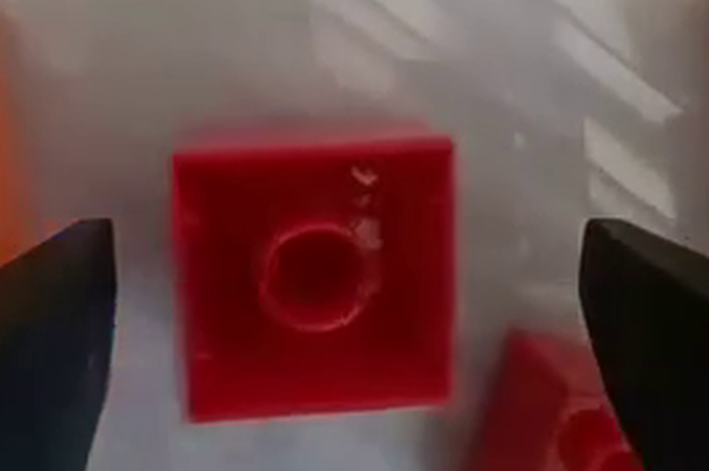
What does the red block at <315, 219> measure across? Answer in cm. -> 3.1 centimeters.
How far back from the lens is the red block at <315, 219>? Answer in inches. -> 3.9 inches.
